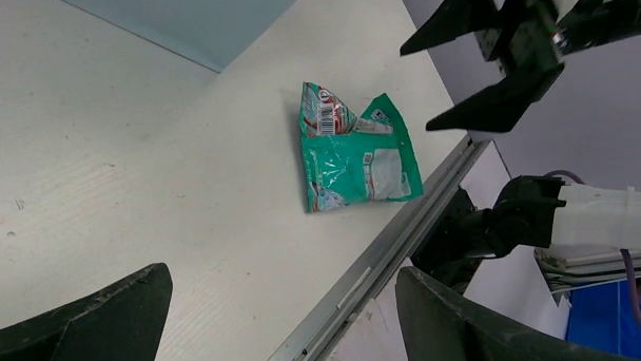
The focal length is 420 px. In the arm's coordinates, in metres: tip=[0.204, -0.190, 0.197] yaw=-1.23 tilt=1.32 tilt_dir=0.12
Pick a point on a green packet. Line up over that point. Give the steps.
Green packet: at (358, 157)
Going straight down, the gripper lands at: (113, 323)
Gap right in the picture ≈ 0.214 m
Gap up in the picture ≈ 0.189 m
Picture right, in the arm's axes = (cos(yaw), sin(yaw)) = (cos(-1.23), sin(-1.23)) = (0.334, -0.942)
Picture up, in the arm's axes = (-sin(yaw), cos(yaw)) = (0.942, 0.334)
Move = gap right × picture right + gap up × picture up = 0.214 × (0.334, -0.942) + 0.189 × (0.942, 0.334) = (0.250, -0.138) m
Target = tip + move = (0.204, -0.190) + (0.250, -0.138) = (0.454, -0.328) m
Distance to move = √(0.250² + (-0.138)²) = 0.286 m
Lined up before moving (within 0.02 m)? 0.286 ≥ 0.02, so no
